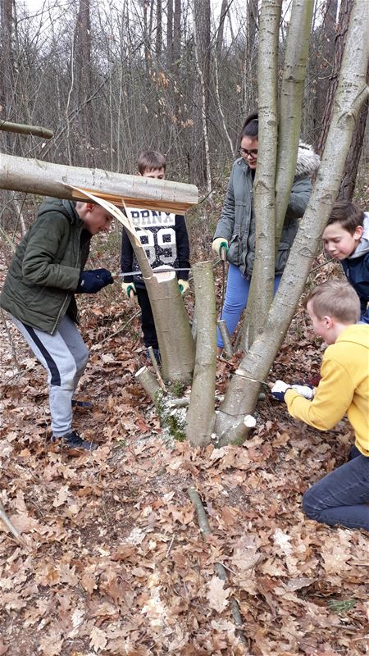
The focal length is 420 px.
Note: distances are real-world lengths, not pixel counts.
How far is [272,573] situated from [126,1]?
7.99 metres

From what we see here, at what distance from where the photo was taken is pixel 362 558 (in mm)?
2318

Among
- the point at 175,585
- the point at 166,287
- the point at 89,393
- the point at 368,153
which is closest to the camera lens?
the point at 175,585

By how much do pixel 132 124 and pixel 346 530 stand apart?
7822 mm

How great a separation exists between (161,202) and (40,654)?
256cm

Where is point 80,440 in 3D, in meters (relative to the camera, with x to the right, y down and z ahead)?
(-0.82, 0.89, 3.28)

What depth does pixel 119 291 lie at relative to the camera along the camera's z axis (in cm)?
578

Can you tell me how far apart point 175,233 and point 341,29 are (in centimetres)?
370

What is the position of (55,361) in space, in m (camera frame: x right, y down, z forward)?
(-0.95, 0.24, 3.05)

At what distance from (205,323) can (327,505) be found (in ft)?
4.43

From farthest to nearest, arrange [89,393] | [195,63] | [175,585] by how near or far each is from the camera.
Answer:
[195,63] > [89,393] > [175,585]

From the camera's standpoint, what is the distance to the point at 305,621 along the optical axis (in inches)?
80.6

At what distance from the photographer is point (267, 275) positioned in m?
3.02

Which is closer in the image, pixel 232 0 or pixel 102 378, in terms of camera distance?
pixel 102 378

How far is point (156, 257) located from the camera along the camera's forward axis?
376 centimetres

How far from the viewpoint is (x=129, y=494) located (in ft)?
9.08

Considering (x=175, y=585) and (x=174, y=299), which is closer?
(x=175, y=585)

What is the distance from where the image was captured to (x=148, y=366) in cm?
415

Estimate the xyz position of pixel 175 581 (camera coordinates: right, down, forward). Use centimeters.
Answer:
(-5, 136, 223)

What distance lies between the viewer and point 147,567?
2314 millimetres

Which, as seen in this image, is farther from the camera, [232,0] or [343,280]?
[232,0]

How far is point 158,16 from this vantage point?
27.4 ft

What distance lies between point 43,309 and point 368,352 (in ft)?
6.96
